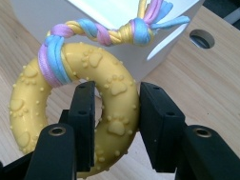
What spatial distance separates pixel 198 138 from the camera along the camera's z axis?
6.9cm

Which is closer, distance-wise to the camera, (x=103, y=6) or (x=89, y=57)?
(x=89, y=57)

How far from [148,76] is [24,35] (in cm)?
22.1

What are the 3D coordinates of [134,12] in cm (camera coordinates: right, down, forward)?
(2.6, -13.9, 37.7)

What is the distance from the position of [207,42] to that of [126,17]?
0.17m

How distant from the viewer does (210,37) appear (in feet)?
1.38

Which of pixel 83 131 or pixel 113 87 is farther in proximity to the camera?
pixel 113 87

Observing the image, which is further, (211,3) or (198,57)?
(211,3)

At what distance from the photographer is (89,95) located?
0.286 ft

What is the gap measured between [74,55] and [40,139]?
46mm

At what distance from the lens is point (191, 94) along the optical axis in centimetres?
34.3

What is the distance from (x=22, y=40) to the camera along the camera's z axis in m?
0.34

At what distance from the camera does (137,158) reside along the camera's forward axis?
0.28 meters

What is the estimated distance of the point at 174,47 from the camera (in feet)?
1.27

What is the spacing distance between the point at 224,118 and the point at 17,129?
31.8 centimetres

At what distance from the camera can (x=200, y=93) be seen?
0.35m

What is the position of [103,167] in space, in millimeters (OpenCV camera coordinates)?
(-8, 35, 94)
